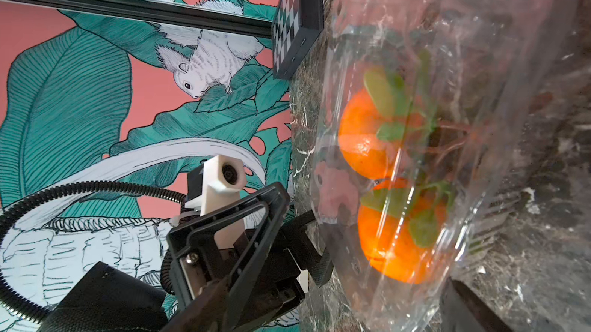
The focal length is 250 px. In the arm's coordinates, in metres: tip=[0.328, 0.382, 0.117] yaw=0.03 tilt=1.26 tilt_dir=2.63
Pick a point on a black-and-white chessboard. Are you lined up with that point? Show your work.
Black-and-white chessboard: at (297, 25)
Going straight down, the gripper lands at: (518, 258)
Error right in the image ≈ -0.285 m
Error up in the image ≈ 0.241 m
Image right, in the arm's axes = (cos(yaw), sin(yaw)) = (cos(0.03), sin(0.03)) = (1.000, 0.030)
Image up, in the arm's axes = (-sin(yaw), cos(yaw)) = (-0.030, 1.000)
Move = error right × image right + error up × image up = -0.285 × (1.000, 0.030) + 0.241 × (-0.030, 1.000) = (-0.292, 0.232) m
Goal = tip + move = (0.328, 0.382) + (-0.292, 0.232) = (0.036, 0.614) m
Distance to move = √((-0.292)² + 0.232²) = 0.373 m
Lined up (within 0.02 m)? 0.373 ≥ 0.02, so no
